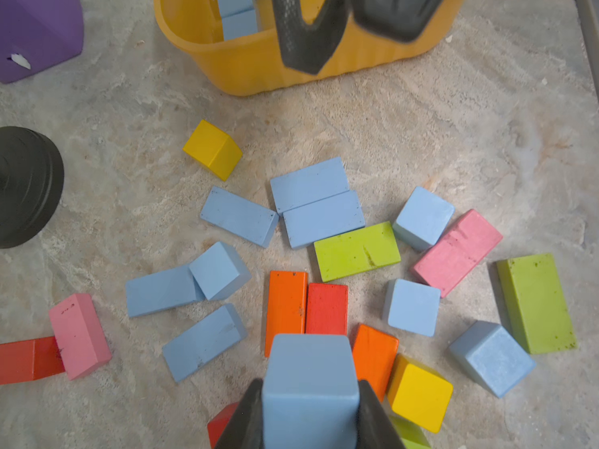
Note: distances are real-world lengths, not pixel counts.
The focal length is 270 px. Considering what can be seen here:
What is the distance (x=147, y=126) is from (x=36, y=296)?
173mm

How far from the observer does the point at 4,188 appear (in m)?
0.258

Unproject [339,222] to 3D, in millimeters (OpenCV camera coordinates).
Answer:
(30, -1, 200)

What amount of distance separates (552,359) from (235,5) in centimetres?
34.6

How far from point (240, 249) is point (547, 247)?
232mm

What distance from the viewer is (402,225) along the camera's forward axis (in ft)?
0.588

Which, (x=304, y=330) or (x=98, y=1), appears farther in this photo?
(x=98, y=1)

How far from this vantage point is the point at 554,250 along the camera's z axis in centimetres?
18.3

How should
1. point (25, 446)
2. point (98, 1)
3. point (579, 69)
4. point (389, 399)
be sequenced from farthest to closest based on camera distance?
point (98, 1) → point (25, 446) → point (579, 69) → point (389, 399)

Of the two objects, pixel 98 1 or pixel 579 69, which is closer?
pixel 579 69

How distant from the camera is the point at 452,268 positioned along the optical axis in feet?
0.593

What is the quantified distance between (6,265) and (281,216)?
10.34 inches

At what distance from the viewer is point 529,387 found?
0.558 feet

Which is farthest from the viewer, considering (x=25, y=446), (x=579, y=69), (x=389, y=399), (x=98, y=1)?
(x=98, y=1)

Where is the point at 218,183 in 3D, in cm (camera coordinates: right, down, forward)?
(-7.0, -3.3, 24.2)

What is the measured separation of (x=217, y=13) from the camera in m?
0.265

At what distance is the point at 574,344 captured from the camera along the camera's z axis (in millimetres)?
159

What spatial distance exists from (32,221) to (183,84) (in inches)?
7.01

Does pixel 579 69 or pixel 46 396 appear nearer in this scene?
pixel 579 69

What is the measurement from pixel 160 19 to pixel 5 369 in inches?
10.51

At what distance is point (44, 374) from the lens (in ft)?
0.698

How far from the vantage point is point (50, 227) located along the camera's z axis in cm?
26.4

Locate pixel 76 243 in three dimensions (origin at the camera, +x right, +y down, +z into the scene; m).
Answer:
(-0.201, 0.017, 0.255)
